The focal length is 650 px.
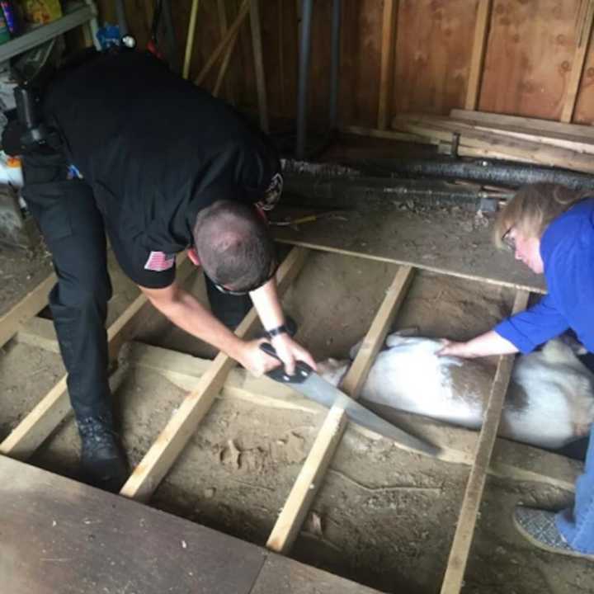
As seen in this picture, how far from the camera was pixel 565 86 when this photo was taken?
3.40 meters

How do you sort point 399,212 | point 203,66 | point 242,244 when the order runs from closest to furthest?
point 242,244, point 399,212, point 203,66

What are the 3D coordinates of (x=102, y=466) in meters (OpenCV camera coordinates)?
(-0.61, 0.54, 2.06)

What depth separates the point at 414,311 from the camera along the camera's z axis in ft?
8.63

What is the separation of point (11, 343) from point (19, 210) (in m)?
0.65

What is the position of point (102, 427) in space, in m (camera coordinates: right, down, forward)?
(-0.63, 0.42, 2.11)

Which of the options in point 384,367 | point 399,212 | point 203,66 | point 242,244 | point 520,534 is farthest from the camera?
point 203,66

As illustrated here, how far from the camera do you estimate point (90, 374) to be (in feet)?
6.76

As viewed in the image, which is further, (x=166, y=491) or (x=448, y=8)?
(x=448, y=8)

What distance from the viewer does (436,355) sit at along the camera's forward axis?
86.4 inches

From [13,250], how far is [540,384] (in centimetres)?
231

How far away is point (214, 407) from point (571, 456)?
1.20 metres

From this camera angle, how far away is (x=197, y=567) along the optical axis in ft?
5.41

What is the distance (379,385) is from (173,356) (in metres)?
0.77

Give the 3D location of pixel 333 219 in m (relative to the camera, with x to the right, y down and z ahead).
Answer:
(0.17, -0.35, 2.94)

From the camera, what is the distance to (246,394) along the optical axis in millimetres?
2273

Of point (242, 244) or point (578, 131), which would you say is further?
point (578, 131)

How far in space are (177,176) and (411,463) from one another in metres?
1.14

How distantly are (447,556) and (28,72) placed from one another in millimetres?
2713

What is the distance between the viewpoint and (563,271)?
1501 mm

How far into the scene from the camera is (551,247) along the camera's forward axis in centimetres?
152

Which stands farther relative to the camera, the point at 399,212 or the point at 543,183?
the point at 399,212

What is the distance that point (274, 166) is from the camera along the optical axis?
1.86 m
